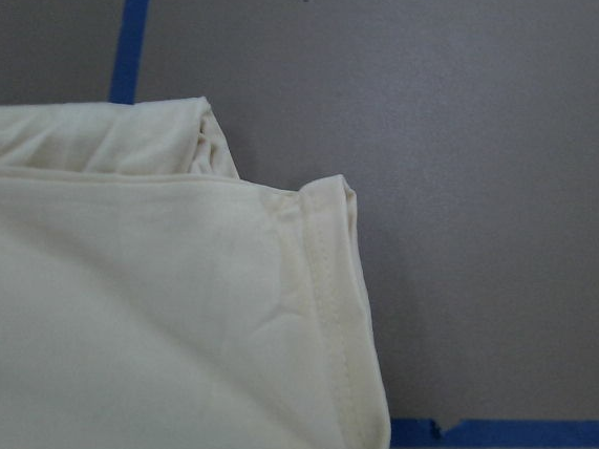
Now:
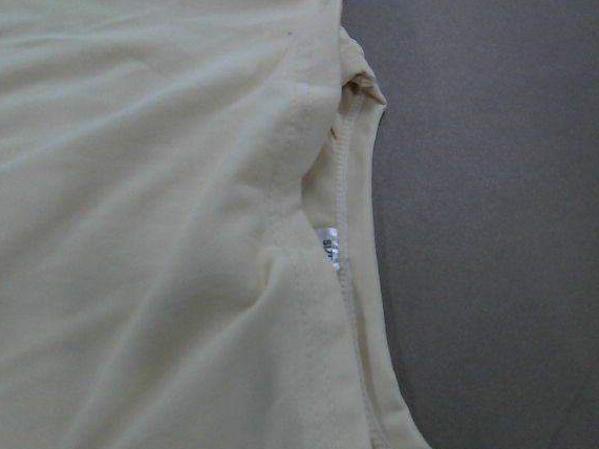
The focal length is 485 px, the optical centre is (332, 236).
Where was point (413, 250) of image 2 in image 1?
out of view
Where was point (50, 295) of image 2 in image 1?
out of view
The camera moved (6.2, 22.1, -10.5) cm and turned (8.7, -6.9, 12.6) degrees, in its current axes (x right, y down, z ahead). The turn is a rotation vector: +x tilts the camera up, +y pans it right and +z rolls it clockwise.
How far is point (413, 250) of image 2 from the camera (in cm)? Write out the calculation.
Same point in image 1: out of view, so can't triangulate
Depth by eye ≈ 19.8 cm
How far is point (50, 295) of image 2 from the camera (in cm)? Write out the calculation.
Same point in image 1: out of view, so can't triangulate
Depth by eye ≈ 19.2 cm
